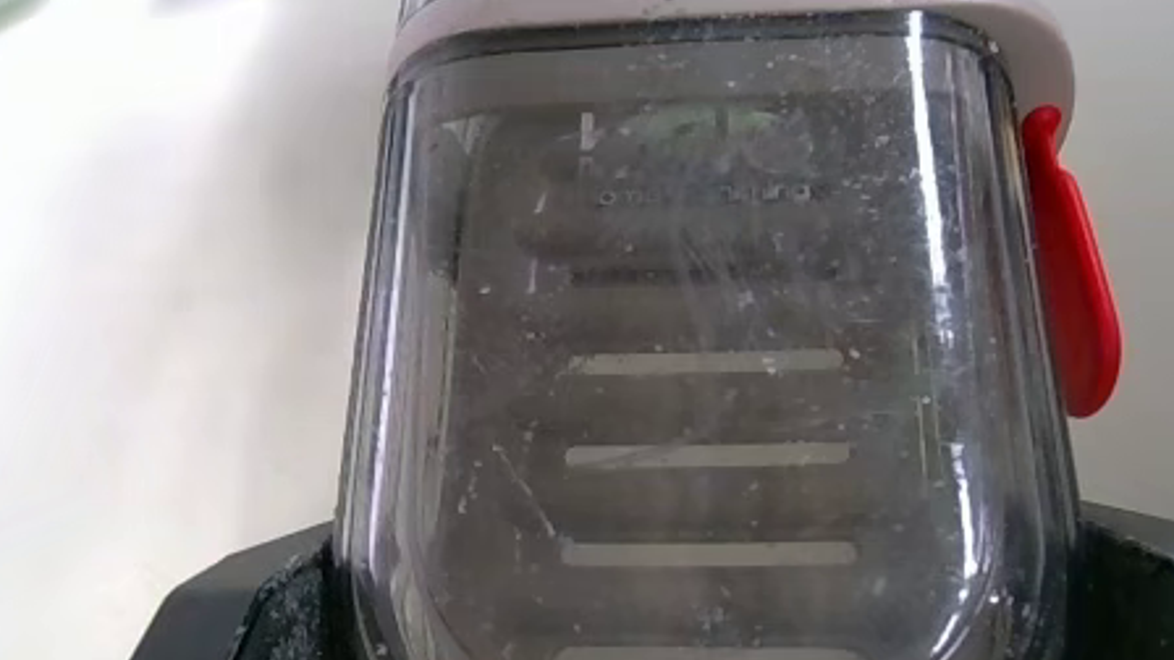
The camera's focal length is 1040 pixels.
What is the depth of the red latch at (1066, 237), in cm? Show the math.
Actual size ~ 3.0 cm
Endpoints: (1040, 107), (1100, 407)
Size in the image = sqrt((1100 - 1040)**2 + (407 - 107)**2) = 306 px
Depth = focal length * actual size / size in the image = 1040 * 3.0 / 306 = 10.2 cm
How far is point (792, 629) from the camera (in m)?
0.079
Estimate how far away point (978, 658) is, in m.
0.077
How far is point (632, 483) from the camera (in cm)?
8.4
